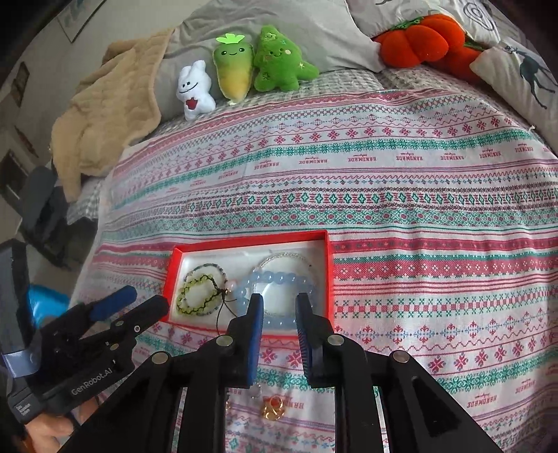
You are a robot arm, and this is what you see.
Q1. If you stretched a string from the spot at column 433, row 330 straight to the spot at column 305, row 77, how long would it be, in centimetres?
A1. 58 cm

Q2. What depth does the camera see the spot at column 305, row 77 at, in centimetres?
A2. 42 cm

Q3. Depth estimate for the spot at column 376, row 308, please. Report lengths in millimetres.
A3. 186 mm

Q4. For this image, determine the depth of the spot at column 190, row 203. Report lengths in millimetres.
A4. 325 mm

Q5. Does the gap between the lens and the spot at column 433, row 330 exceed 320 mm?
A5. No

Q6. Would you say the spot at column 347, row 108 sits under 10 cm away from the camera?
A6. No

